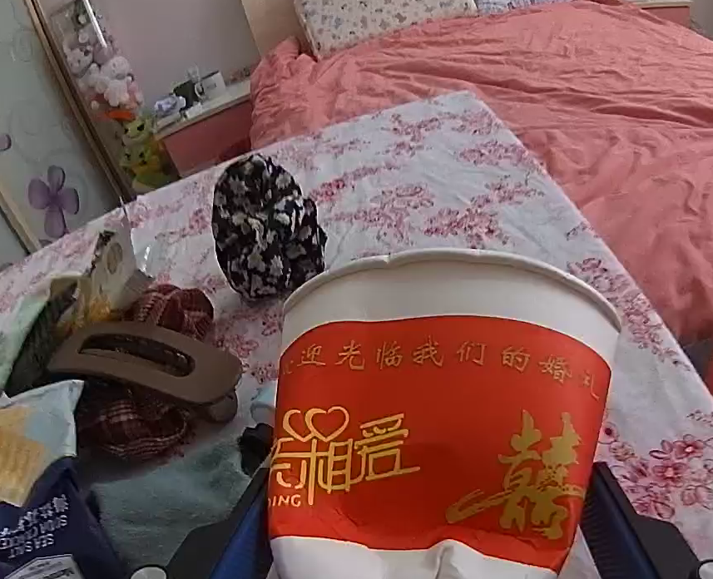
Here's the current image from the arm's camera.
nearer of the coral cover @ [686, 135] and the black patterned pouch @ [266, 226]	black patterned pouch
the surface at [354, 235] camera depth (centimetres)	29.5
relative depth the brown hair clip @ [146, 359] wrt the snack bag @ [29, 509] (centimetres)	7.3
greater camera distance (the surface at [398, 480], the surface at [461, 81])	surface at [461, 81]
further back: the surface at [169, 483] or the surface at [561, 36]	surface at [561, 36]
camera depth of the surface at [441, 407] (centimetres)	10.0
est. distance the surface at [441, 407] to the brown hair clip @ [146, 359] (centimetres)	15.8
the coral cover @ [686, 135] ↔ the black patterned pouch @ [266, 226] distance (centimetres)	86.8
